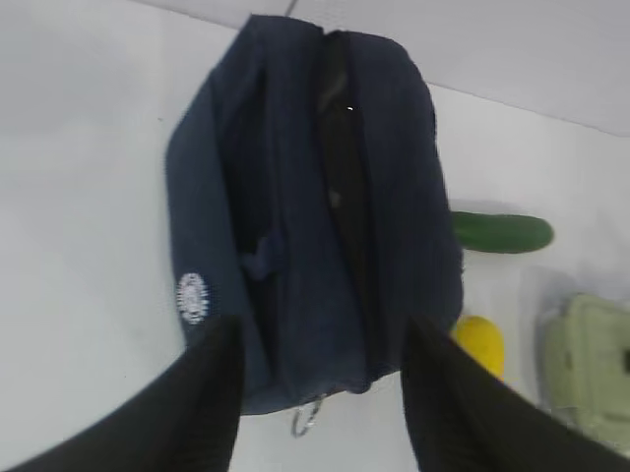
Question: How far is the lunch bag seen at (306, 226) from me, looking through this camera? If something is missing from the image, reply "NOT_FOUND".
Answer: 25 cm

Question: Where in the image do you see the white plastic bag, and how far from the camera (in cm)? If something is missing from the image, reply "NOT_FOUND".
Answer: NOT_FOUND

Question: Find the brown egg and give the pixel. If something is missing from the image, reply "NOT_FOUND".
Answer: NOT_FOUND

